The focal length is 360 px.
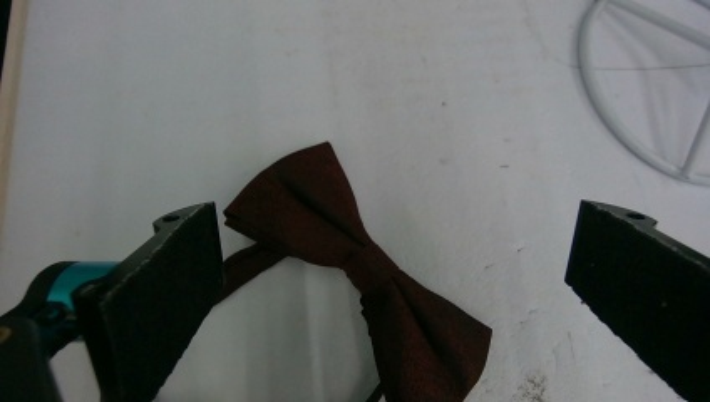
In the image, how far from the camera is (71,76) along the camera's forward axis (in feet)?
0.561

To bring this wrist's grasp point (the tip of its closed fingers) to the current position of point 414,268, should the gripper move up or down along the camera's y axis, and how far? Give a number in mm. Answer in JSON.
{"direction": "down", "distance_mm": 22}

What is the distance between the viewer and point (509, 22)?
0.212 meters

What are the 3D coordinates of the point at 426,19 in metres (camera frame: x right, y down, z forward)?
(0.041, -0.103, 0.204)

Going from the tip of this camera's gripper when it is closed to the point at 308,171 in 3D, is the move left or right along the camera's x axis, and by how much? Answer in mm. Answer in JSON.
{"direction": "left", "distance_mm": 29}

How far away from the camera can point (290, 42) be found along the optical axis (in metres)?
0.189

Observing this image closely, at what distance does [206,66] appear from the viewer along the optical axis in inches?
7.11

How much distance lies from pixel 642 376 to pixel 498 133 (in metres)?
0.133

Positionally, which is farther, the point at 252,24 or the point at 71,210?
the point at 252,24

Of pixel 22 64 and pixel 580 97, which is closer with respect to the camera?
pixel 22 64

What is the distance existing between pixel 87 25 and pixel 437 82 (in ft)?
0.587

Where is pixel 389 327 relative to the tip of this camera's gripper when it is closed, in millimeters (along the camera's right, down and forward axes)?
(5, 41, 29)

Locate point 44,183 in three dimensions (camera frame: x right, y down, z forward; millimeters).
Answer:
(-135, -8, 157)

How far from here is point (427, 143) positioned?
7.24 inches

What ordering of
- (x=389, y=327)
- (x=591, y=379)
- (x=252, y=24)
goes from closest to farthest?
(x=389, y=327) → (x=591, y=379) → (x=252, y=24)

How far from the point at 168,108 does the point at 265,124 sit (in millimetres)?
47

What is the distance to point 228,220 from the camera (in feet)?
0.502

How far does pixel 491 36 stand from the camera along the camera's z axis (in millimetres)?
207

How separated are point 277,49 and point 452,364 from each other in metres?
0.169

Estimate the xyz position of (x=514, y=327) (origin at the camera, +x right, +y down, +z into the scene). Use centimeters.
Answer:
(7.4, 5.8, 16.6)

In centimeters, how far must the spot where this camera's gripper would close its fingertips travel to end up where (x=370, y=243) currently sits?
4.3

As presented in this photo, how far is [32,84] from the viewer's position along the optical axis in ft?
0.551

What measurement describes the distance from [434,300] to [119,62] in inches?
7.27

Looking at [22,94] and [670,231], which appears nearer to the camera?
[22,94]

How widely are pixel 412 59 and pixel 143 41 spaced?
0.452 ft

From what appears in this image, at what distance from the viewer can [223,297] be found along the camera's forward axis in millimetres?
152

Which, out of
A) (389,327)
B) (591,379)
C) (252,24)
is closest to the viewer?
(389,327)
